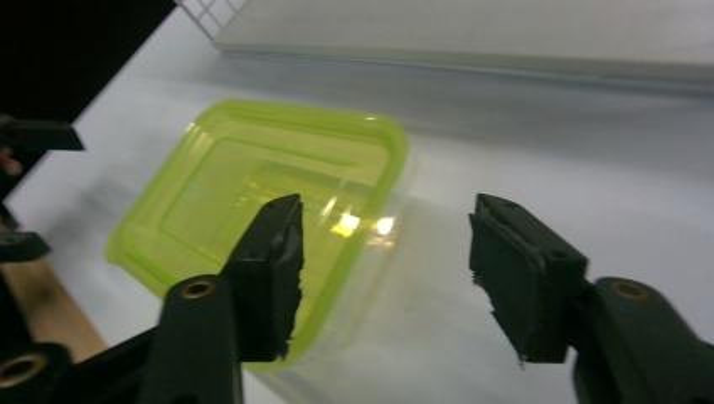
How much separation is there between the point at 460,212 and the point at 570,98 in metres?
0.08

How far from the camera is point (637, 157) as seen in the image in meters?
0.15

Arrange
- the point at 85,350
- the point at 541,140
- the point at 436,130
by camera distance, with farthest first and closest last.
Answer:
the point at 85,350, the point at 436,130, the point at 541,140

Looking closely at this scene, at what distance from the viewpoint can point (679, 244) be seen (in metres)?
0.13

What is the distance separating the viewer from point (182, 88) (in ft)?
1.21

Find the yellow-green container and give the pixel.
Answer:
(253, 184)

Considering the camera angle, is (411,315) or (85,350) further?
(85,350)

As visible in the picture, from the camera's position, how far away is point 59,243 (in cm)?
32.2

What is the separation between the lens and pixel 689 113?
152 millimetres

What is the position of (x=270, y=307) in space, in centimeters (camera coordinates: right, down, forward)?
(-1.7, 2.1, 7.2)

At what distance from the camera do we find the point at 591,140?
16.5 centimetres

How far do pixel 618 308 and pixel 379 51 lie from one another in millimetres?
215

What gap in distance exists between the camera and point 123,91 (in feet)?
1.41

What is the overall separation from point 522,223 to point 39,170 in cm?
52.3

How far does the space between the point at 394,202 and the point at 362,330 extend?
67 millimetres

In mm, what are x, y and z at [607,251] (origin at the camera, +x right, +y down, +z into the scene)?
(98, 20, 141)

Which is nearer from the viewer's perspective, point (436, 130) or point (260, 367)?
point (260, 367)

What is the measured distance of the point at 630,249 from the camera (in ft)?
0.45
